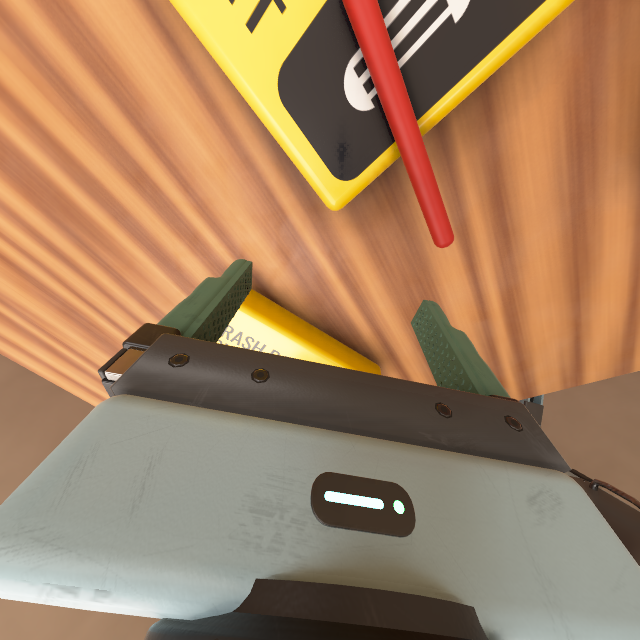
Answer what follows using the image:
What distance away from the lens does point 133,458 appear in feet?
0.130

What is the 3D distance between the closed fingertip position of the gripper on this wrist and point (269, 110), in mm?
143

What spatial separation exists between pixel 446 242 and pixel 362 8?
151 mm

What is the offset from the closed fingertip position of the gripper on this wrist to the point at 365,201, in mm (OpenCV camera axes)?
(37, -106, 88)

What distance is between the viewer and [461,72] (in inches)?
5.85

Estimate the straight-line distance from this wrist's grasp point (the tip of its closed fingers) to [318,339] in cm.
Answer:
16.9

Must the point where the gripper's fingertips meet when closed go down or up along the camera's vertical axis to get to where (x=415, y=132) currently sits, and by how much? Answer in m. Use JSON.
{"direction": "up", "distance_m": 0.110}

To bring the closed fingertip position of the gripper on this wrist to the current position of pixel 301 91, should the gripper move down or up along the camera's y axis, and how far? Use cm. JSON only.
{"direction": "up", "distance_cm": 14.1}

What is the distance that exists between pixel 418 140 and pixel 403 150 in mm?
10

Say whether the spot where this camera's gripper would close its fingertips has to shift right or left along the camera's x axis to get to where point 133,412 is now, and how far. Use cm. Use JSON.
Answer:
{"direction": "left", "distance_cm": 4.8}

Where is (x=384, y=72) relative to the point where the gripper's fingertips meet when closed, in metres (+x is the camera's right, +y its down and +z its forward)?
(0.029, -0.134, -0.011)

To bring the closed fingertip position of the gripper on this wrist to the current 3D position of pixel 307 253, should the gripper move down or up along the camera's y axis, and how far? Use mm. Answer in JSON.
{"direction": "up", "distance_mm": 63}

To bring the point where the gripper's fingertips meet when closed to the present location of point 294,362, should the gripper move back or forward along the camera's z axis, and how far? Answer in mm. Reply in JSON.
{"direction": "back", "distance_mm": 86}

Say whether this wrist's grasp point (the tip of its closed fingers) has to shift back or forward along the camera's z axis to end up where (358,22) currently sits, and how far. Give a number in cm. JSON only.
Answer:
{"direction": "back", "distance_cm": 2.0}

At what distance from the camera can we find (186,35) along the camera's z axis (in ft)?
0.599

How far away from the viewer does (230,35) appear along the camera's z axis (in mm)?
147

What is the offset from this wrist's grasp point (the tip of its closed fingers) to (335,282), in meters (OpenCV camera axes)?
(0.009, -0.031, 0.143)

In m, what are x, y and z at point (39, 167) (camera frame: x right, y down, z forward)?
(-0.299, -0.162, 0.245)

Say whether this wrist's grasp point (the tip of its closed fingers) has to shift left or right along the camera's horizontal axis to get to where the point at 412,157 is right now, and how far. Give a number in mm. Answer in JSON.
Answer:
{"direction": "right", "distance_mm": 55}
